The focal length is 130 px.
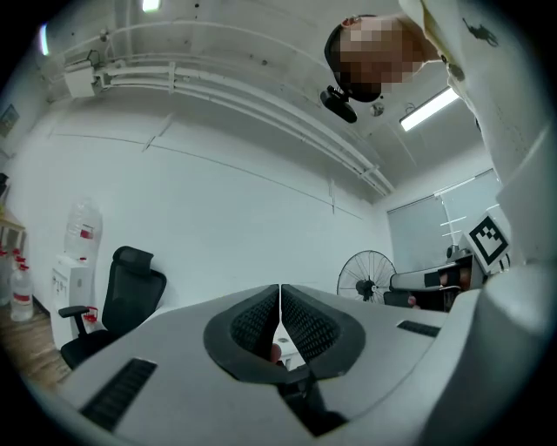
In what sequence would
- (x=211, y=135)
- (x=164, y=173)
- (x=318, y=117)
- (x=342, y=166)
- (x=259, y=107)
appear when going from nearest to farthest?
(x=164, y=173), (x=259, y=107), (x=211, y=135), (x=318, y=117), (x=342, y=166)

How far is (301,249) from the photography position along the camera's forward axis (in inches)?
63.64

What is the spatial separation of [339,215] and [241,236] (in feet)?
5.585

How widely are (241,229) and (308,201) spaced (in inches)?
42.81

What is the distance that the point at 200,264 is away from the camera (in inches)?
42.61

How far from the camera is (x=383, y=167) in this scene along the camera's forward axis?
2.807 meters

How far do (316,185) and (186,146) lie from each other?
6.538ft

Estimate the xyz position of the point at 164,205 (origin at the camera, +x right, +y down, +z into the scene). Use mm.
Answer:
(-1121, -158, 1073)

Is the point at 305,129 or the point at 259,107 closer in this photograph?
the point at 259,107

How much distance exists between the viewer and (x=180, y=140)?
1.324 meters

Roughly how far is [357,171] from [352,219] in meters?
0.921

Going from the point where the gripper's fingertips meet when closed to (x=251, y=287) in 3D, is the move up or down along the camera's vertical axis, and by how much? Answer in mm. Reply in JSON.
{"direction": "down", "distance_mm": 601}

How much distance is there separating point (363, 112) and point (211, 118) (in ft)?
9.600

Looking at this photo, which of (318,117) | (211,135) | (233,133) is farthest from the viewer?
(318,117)

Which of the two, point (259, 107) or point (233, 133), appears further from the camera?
point (233, 133)

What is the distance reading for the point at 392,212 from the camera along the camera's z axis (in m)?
2.476

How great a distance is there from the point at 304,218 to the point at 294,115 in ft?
4.549

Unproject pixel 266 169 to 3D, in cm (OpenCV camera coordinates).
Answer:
(-15.9, -72.5, 177.8)

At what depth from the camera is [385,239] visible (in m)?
2.484

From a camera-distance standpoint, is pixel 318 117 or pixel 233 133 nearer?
pixel 233 133

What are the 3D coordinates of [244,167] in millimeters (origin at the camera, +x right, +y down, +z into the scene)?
(-430, -695, 1624)

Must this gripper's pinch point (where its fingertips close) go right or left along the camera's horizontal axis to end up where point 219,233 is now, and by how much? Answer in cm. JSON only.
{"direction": "left", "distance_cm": 58.8}

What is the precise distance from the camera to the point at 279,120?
1.533 metres

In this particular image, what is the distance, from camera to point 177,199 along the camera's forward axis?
114.5 centimetres

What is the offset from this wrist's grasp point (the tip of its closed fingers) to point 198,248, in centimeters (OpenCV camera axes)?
(-74.9, 20.6, 100.8)

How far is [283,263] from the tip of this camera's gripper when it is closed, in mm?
1408

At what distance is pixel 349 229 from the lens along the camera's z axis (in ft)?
7.199
